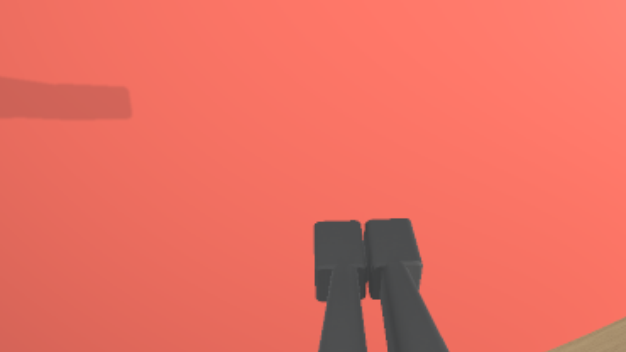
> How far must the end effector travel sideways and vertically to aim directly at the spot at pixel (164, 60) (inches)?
2.1 inches to the left, 0.8 inches up
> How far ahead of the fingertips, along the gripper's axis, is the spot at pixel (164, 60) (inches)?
2.3 inches
